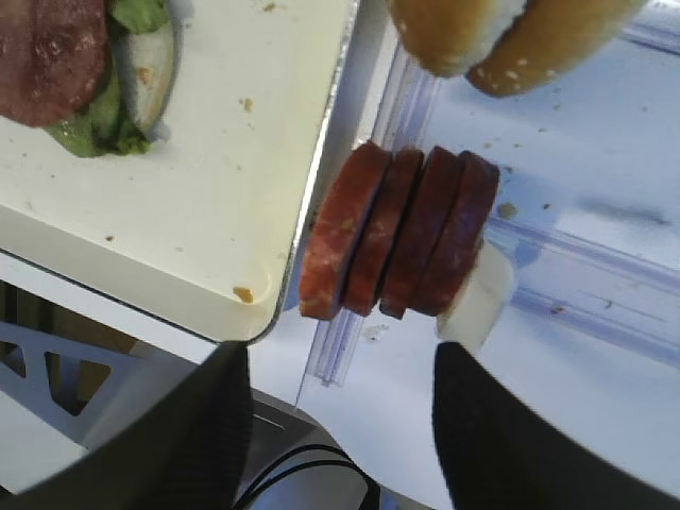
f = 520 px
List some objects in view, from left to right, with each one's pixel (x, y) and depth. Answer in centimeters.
- salami slice: [53, 53]; 20.9 cm
- green lettuce: [105, 125]; 22.4 cm
- bread bun: [146, 61]; 21.9 cm
- white tray: [197, 233]; 25.5 cm
- salami slice: [343, 214]; 15.6 cm
- salami slice: [376, 242]; 16.6 cm
- salami slice: [423, 225]; 16.5 cm
- bread bun: [446, 37]; 11.4 cm
- salami slice: [453, 258]; 16.7 cm
- bread bun: [551, 37]; 12.1 cm
- clear plastic tray: [587, 211]; 20.4 cm

